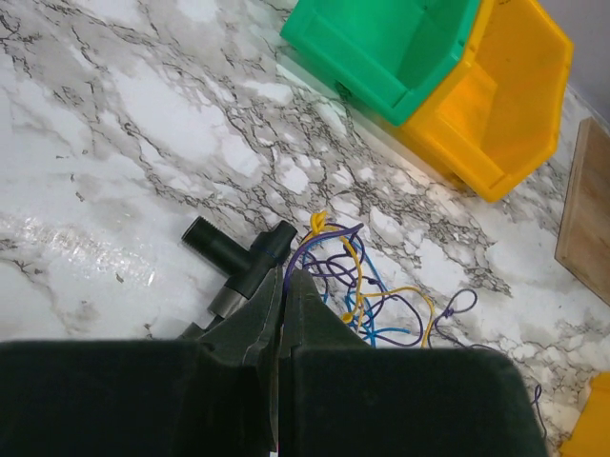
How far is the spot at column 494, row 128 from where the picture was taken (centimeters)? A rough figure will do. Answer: about 39 cm
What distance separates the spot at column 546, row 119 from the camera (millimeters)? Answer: about 332 mm
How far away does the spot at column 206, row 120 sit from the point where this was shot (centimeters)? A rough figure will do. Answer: about 26 cm
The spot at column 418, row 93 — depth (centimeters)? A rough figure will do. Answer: about 29 cm
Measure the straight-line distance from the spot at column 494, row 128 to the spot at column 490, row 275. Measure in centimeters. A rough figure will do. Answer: about 16 cm
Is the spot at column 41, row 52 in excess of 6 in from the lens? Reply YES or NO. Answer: YES
